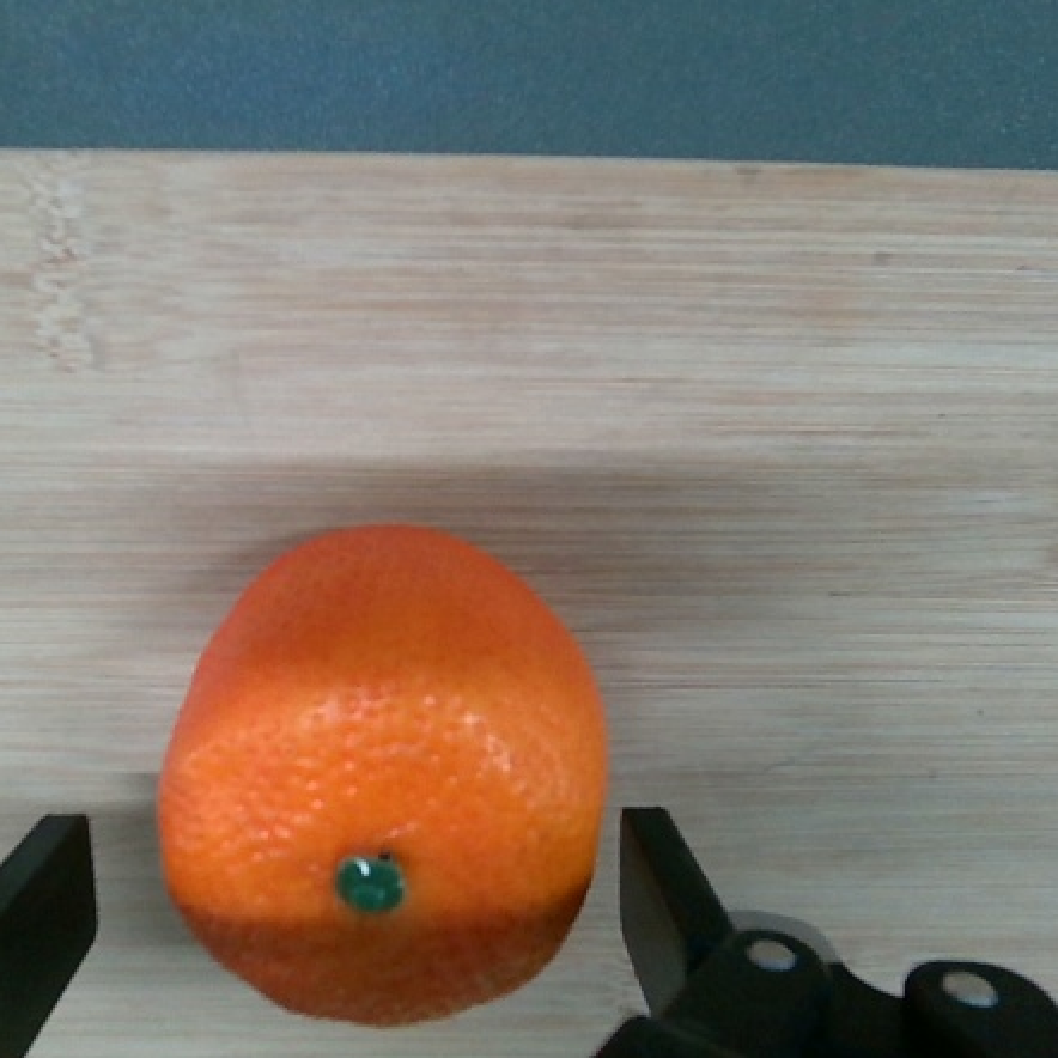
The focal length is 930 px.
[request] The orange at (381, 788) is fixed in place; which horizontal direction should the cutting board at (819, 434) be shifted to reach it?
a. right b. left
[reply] b. left
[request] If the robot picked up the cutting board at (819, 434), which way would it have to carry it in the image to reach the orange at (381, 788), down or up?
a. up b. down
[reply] b. down
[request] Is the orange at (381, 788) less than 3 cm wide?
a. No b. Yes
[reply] a. No
